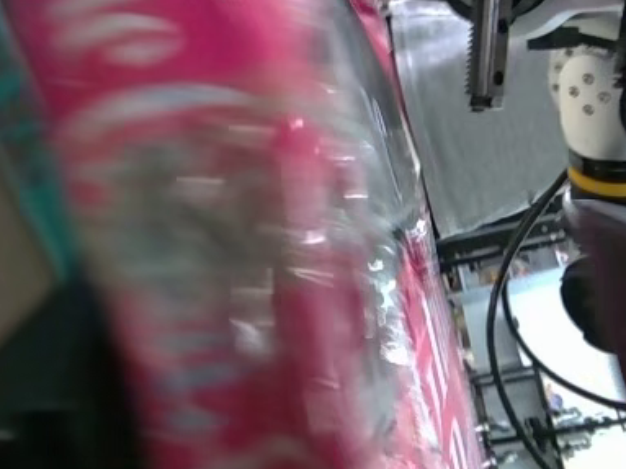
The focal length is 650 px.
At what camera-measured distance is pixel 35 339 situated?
0.073 metres

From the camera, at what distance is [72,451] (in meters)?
0.072

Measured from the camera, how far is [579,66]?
351 mm

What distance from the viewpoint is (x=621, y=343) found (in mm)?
90

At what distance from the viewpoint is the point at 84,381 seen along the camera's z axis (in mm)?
72

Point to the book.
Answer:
(236, 206)

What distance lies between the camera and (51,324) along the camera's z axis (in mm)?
73

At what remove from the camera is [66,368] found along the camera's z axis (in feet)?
0.229
